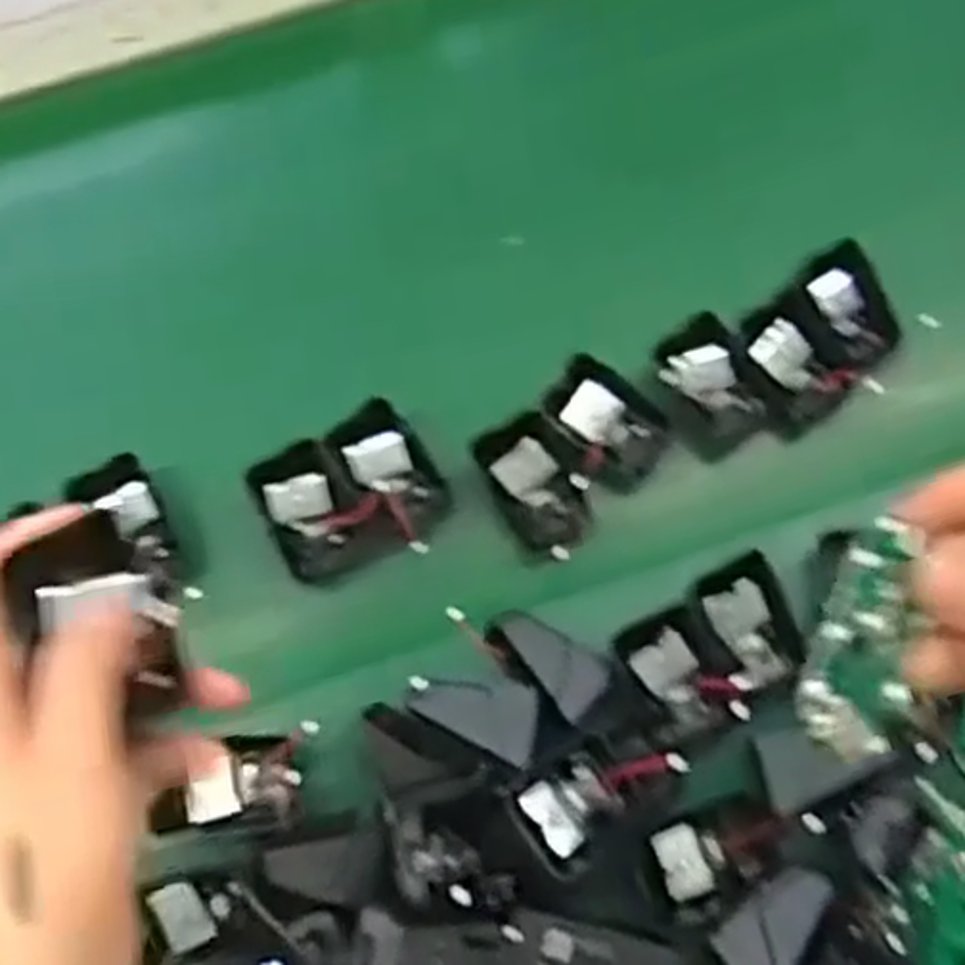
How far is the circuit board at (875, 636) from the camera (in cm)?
32.0
